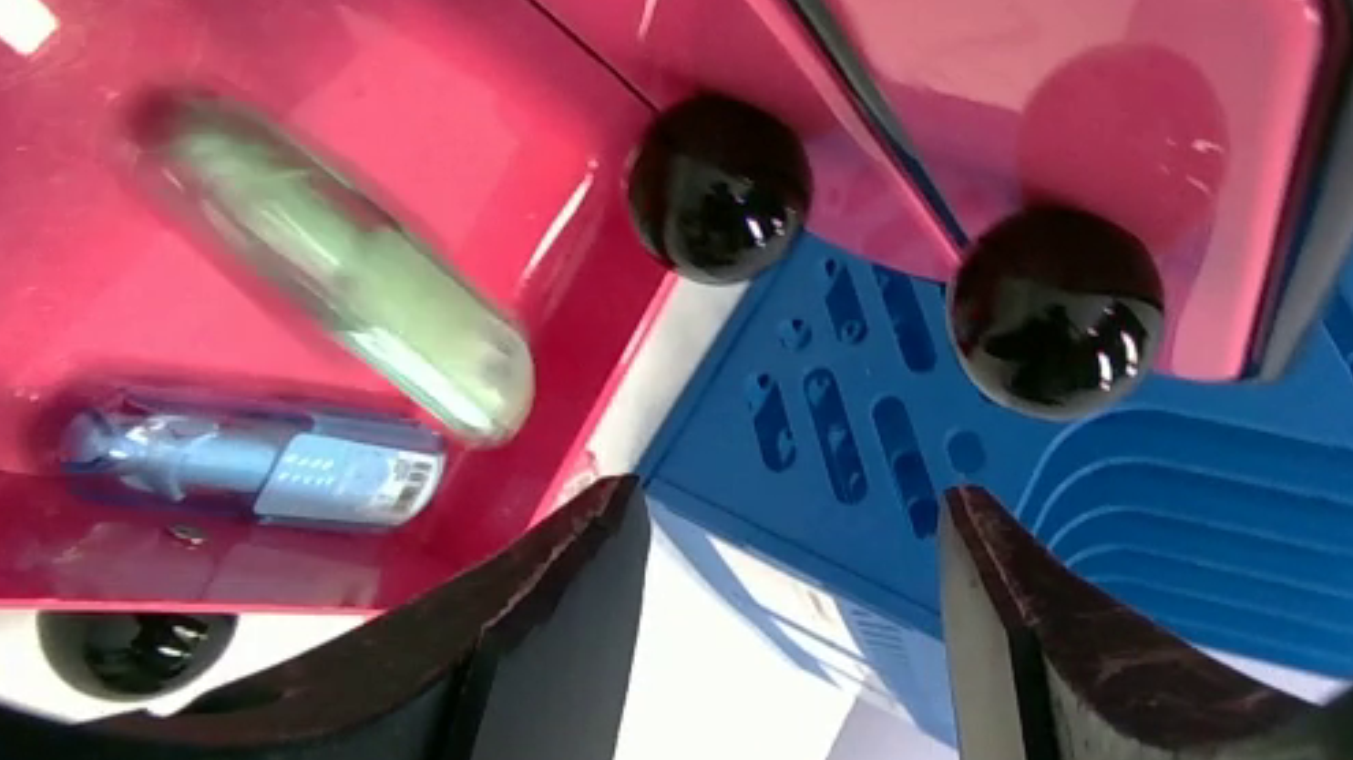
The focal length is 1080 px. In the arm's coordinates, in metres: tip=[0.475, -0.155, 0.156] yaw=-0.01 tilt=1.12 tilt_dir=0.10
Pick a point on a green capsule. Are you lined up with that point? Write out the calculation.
Green capsule: at (343, 269)
Going straight down, the gripper lands at: (154, 247)
Error right in the image ≈ 0.017 m
Error up in the image ≈ -0.009 m
Image right, in the arm's axes = (cos(yaw), sin(yaw)) = (cos(-0.01), sin(-0.01)) = (1.000, -0.010)
Image up, in the arm's axes = (-sin(yaw), cos(yaw)) = (0.010, 1.000)
Move = error right × image right + error up × image up = 0.017 × (1.000, -0.010) + (-0.009) × (0.010, 1.000) = (0.017, -0.009) m
Goal = tip + move = (0.475, -0.155) + (0.017, -0.009) = (0.492, -0.164) m
Distance to move = √(0.017² + (-0.009)²) = 0.019 m
Lined up (within 0.02 m)? 0.019 < 0.02, so yes
